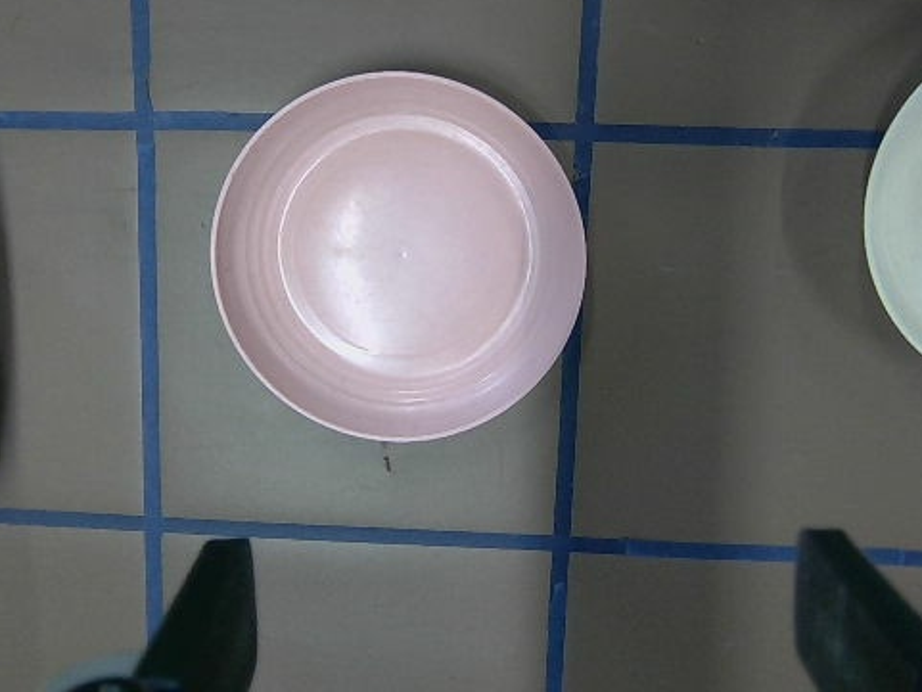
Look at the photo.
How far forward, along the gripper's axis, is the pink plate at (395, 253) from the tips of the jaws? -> ~34.1 cm.
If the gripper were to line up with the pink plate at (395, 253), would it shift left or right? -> Left.
